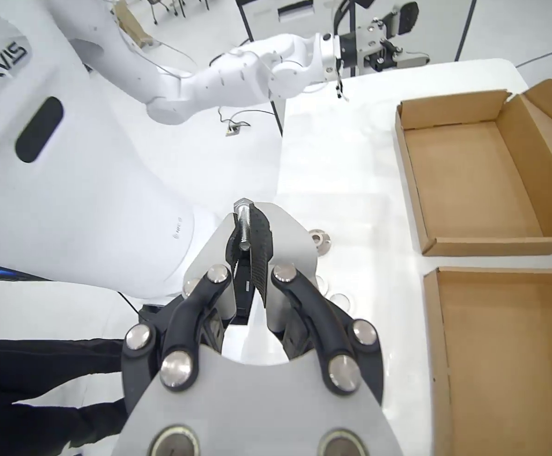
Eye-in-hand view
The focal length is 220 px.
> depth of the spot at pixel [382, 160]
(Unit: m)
Approximately 0.50 meters
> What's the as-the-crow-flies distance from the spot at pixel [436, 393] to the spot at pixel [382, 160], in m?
Approximately 0.43 meters
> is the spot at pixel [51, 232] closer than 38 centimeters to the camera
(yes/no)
Yes
